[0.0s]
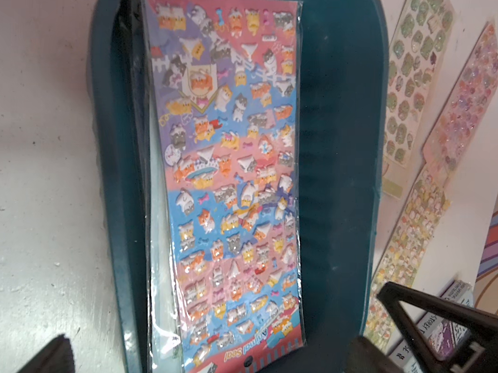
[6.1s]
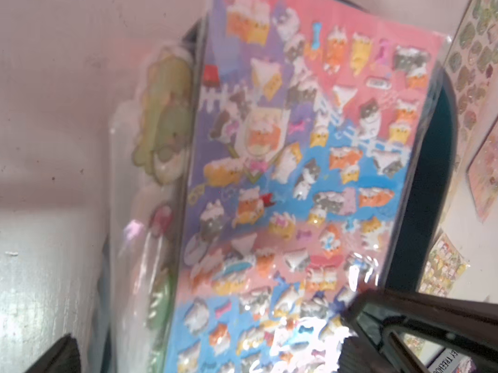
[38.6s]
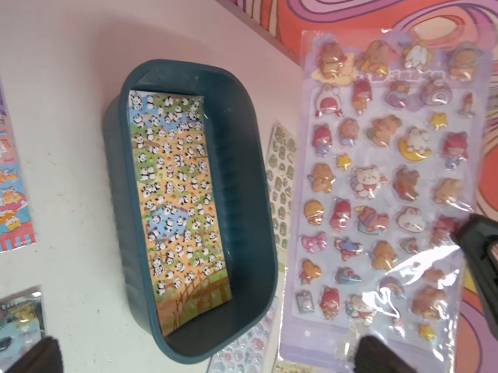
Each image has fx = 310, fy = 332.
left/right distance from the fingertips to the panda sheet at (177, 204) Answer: 0.030 metres left
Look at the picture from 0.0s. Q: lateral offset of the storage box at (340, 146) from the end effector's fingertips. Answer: 0.091 metres right
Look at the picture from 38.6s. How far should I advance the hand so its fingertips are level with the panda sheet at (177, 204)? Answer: about 0.229 metres
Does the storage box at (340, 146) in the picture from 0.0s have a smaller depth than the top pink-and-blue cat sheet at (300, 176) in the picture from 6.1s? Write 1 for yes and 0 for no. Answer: 0
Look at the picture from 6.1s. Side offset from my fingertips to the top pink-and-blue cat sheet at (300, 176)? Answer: 0.035 metres right
